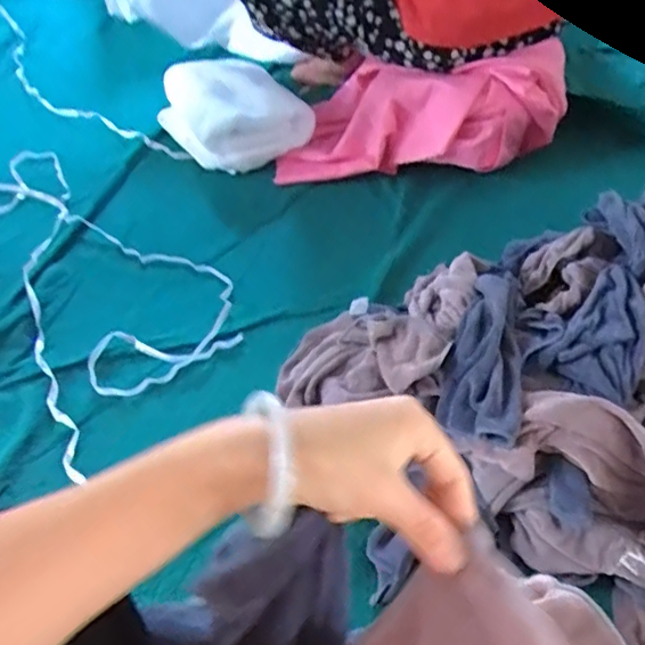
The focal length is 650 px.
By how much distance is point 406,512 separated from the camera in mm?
308

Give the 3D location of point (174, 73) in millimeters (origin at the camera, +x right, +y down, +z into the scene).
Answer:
(-327, -552, 1432)

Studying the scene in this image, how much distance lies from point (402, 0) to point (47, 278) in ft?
2.48

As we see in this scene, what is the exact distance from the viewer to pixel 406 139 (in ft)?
3.89

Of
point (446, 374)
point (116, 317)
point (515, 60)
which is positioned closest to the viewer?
point (446, 374)

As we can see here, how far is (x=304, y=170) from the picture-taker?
127.0cm

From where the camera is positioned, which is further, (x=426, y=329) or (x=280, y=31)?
(x=280, y=31)

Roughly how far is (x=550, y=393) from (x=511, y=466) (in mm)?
90

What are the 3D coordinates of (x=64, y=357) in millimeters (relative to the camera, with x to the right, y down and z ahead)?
(-394, 53, 984)

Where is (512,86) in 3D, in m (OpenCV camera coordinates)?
(0.330, -0.411, 1.122)

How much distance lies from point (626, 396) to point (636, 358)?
0.04 m

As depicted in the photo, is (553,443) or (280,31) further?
(280,31)

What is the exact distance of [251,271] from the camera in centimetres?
111.9

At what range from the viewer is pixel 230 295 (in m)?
1.07

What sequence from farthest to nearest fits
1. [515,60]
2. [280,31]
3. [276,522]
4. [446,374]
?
[280,31], [515,60], [446,374], [276,522]

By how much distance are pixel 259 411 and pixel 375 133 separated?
1003 mm

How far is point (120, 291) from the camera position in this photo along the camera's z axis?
3.433ft

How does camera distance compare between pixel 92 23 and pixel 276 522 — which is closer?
pixel 276 522

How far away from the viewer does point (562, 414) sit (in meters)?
0.68

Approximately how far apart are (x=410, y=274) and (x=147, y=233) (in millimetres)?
548

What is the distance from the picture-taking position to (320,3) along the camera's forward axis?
1159 mm

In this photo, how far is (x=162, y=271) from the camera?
3.644 feet

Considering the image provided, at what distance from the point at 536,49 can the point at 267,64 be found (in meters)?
0.66
